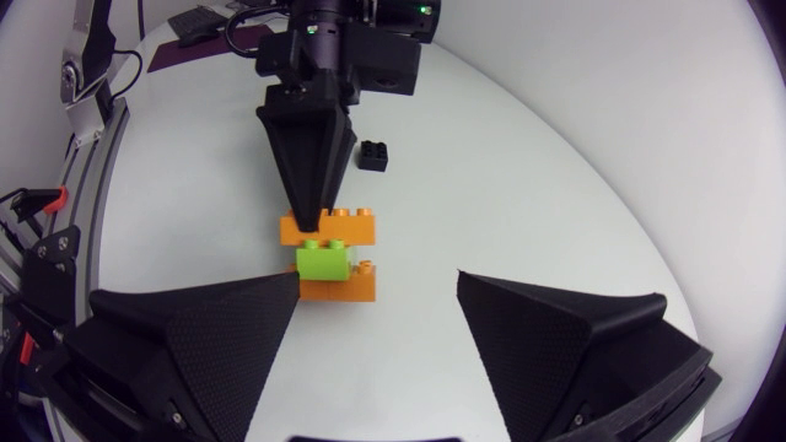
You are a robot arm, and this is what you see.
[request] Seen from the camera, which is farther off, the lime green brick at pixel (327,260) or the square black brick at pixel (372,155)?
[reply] The square black brick
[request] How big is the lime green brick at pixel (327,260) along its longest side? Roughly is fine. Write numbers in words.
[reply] Thirty-four millimetres
